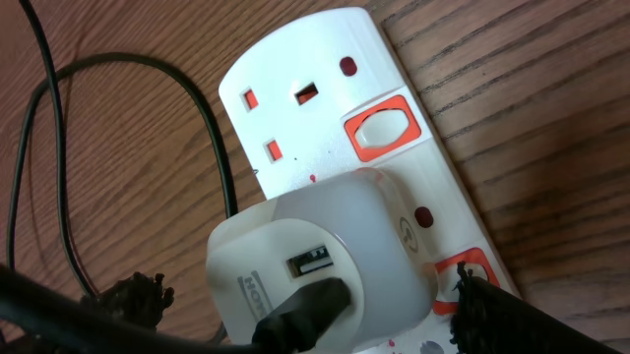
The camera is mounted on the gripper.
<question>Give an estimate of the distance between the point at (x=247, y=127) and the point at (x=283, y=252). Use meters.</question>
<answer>0.060</answer>
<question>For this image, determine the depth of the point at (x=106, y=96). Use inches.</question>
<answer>8.1</answer>
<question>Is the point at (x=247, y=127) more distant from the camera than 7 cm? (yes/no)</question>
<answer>Yes</answer>
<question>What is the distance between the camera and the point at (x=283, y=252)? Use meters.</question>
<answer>0.086</answer>
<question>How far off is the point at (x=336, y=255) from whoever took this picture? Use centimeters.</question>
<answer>7.8</answer>
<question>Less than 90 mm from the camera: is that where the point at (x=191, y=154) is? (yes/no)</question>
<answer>No</answer>
